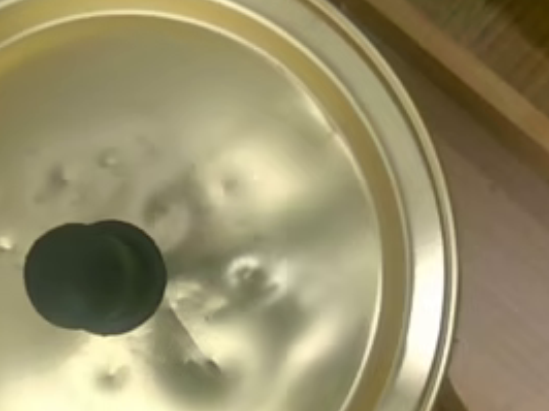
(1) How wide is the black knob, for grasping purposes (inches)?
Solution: approx. 1.3 inches
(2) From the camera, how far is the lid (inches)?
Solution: approx. 7.8 inches
